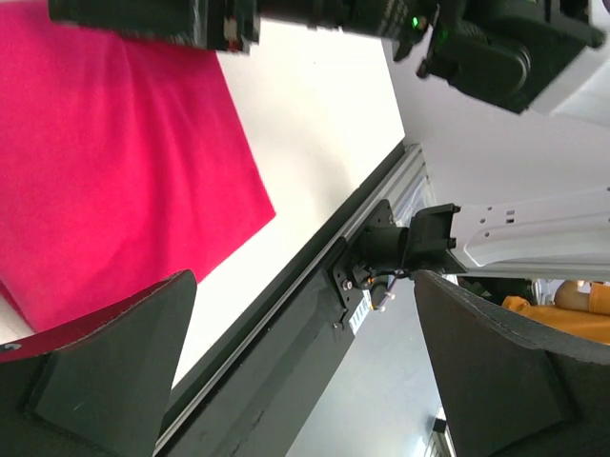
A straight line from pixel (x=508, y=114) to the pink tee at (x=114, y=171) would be sixty-four centimetres long.
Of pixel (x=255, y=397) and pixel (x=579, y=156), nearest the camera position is pixel (x=255, y=397).
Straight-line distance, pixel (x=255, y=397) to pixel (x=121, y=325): thirty-two centimetres.
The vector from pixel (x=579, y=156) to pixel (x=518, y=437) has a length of seventy-one centimetres.
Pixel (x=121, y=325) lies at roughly nine centimetres from the camera.
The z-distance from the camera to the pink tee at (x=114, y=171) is twenty-six centimetres.
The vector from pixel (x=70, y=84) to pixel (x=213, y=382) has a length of twenty-six centimetres.
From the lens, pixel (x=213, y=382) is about thirty-four centimetres away.
